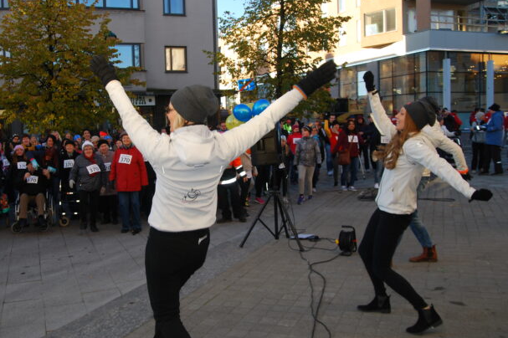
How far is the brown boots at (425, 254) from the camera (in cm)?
513.6
